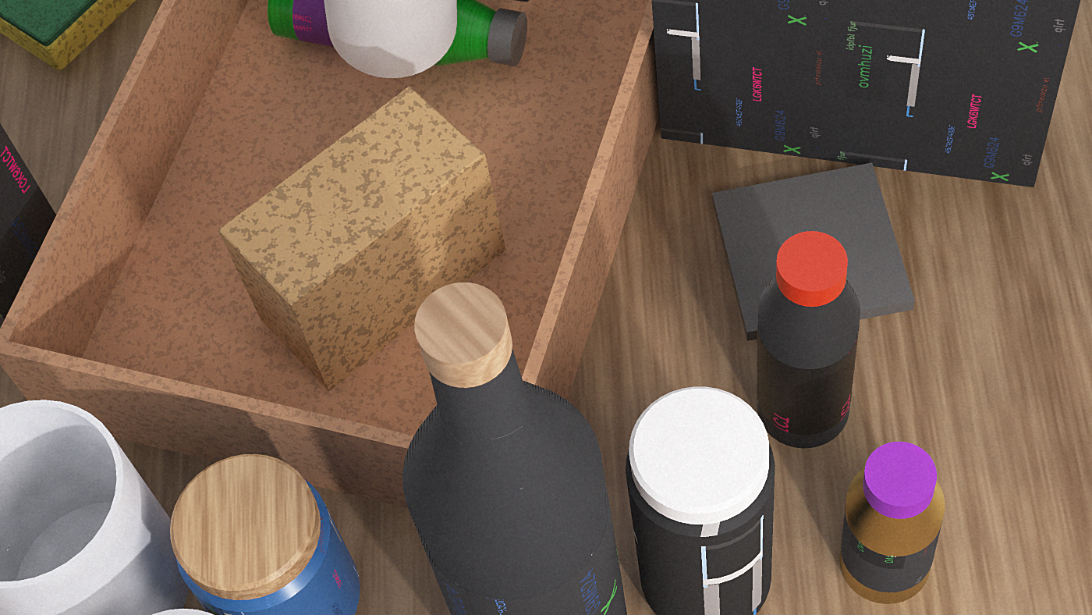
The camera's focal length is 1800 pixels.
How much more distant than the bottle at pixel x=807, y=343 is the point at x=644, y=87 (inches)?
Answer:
5.5 inches.
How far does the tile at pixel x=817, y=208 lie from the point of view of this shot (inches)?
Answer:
36.8 inches.
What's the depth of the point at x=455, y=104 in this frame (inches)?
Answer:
39.3 inches.
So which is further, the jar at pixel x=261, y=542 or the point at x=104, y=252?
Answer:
The point at x=104, y=252.
